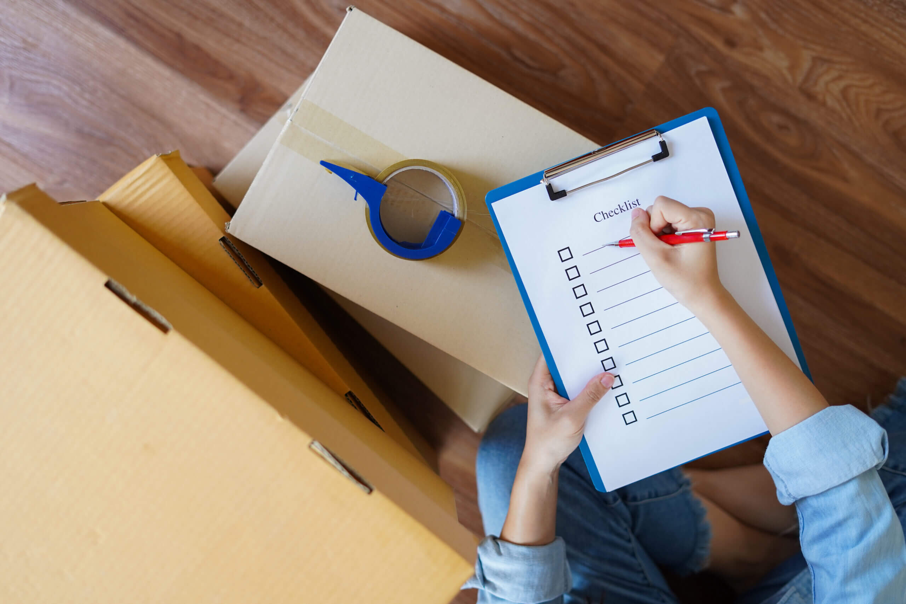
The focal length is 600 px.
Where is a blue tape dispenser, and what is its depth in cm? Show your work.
Location: (399, 174)
Endpoints: (322, 161), (460, 230)
Size in pixels = sqrt((460 - 322)^2 + (230 - 161)^2) = 154 px
Real size: about 15.4 cm
Distance from the camera = focal length * real size / size in pixels = 600 * 15.4 / 154 = 60.0 cm
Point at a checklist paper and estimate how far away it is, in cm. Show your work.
Location: (637, 307)
Endpoints: (604, 157), (678, 465)
Size in pixels = sqrt((678 - 604)^2 + (465 - 157)^2) = 317 px
Real size: about 31.5 cm
Distance from the camera = focal length * real size / size in pixels = 600 * 31.5 / 317 = 59.6 cm
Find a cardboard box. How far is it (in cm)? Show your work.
Location: (383, 131)
Endpoints: (329, 47), (522, 392)
Size in pixels = sqrt((522 - 329)^2 + (392 - 47)^2) = 395 px
Real size: about 41.5 cm
Distance from the camera = focal length * real size / size in pixels = 600 * 41.5 / 395 = 63.0 cm
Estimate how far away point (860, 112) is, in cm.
87.9
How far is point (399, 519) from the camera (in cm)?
45.7
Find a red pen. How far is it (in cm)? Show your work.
Location: (684, 237)
Endpoints: (604, 243), (738, 233)
Size in pixels = sqrt((738 - 604)^2 + (243 - 233)^2) = 134 px
Real size: about 12.1 cm
Distance from the camera = focal length * real size / size in pixels = 600 * 12.1 / 134 = 54.2 cm
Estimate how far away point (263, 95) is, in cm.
88.2
